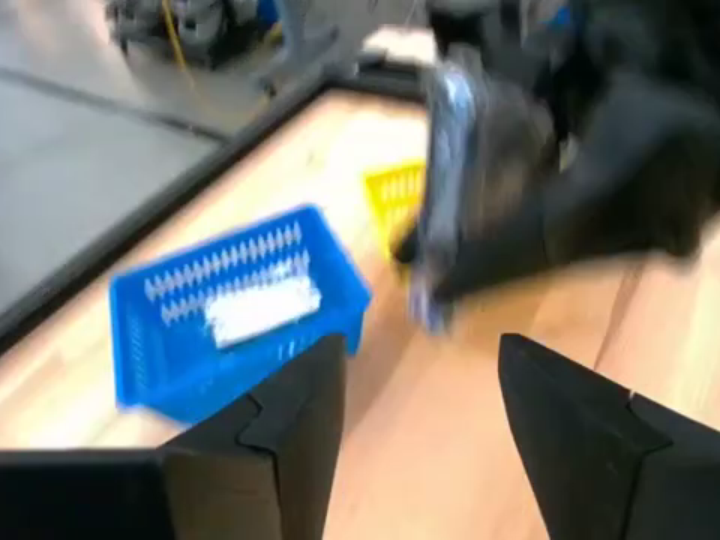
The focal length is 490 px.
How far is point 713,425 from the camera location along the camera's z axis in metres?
0.262

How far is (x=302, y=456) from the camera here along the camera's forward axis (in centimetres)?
7.1

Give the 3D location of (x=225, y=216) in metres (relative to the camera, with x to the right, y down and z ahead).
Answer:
(-0.125, -0.050, 0.460)

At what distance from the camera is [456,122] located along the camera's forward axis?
0.114 m

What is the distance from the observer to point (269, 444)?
0.062 metres

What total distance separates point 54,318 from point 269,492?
1.359ft

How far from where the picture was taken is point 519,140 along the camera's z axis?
137mm

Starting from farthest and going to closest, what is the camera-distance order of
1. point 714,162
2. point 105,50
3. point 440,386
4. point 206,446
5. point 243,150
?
1. point 105,50
2. point 243,150
3. point 440,386
4. point 714,162
5. point 206,446

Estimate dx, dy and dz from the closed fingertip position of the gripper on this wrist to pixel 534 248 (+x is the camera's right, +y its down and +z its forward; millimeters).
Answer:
(32, -26, 20)

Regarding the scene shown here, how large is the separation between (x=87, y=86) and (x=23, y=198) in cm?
110.7

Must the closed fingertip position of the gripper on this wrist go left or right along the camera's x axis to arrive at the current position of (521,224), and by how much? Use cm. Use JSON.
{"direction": "right", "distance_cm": 2.8}

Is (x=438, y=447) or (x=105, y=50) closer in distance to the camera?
(x=438, y=447)

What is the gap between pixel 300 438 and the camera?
2.76 inches

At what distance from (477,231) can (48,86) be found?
12.058ft

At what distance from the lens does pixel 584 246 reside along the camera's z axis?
0.131 m

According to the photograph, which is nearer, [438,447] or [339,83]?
[438,447]

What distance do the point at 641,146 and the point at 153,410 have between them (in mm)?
268

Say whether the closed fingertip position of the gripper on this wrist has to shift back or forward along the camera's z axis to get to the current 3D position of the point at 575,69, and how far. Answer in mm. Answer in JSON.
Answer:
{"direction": "forward", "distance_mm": 45}

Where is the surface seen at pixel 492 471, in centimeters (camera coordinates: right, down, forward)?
(7.4, 11.2, 26.5)

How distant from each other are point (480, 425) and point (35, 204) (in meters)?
2.425

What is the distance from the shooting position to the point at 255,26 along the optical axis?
116.62 inches

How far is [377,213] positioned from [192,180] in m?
0.211

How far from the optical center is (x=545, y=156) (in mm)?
155

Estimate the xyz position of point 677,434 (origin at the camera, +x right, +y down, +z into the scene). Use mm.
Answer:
(40, 21, 59)

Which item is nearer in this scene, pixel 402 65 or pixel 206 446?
pixel 206 446

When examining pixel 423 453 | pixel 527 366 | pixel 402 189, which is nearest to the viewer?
pixel 527 366

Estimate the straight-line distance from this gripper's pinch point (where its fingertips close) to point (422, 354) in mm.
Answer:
220
